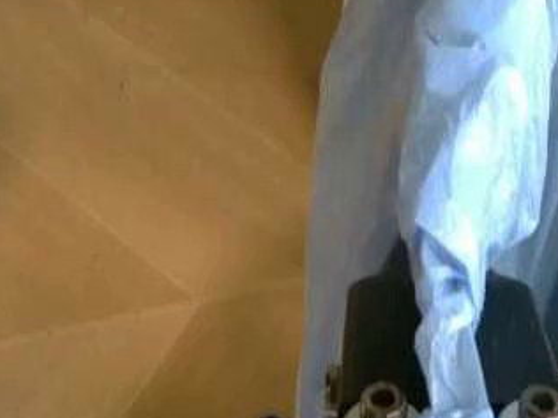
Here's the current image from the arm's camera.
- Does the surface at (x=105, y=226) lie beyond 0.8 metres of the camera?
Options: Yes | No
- No
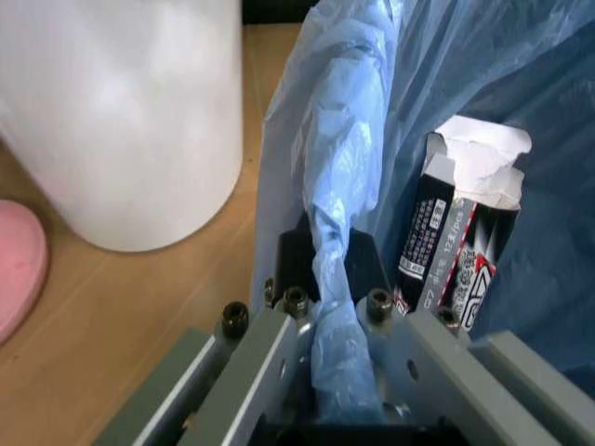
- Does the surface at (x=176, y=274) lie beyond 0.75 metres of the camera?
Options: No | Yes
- No
